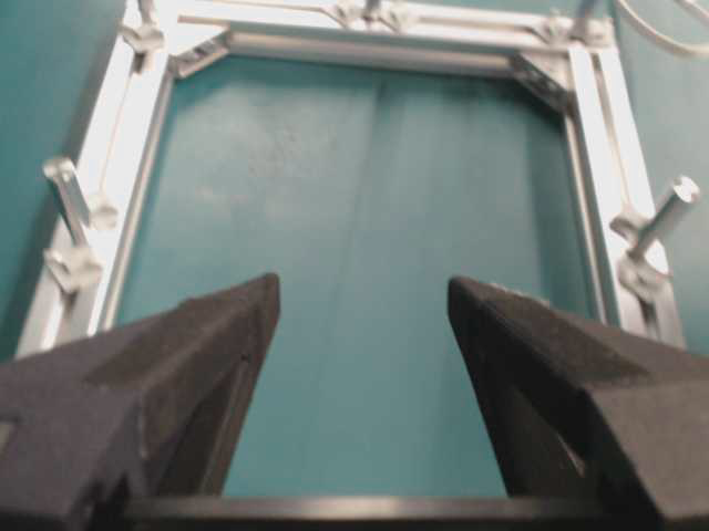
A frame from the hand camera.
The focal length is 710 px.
Distance to pixel 230,418 exceeds distance to pixel 640,446 by how much? Measure in cm. Leave out the unit. 5.0
Please give distance of pixel 544,334 from pixel 377,68. Measure in cm. Leave out the unit. 37.8
Which lies at the greater depth: pixel 377,68 or pixel 544,334? pixel 377,68
Looking at this photo, is pixel 196,55 farther from the camera than pixel 512,465? yes
Please tell me the depth of pixel 62,157 as seen from the camera. Measure in cm. Leave out the unit. 40.1
Pixel 640,446 is how far from pixel 230,418? Measure in cm. Leave out the unit. 7.7
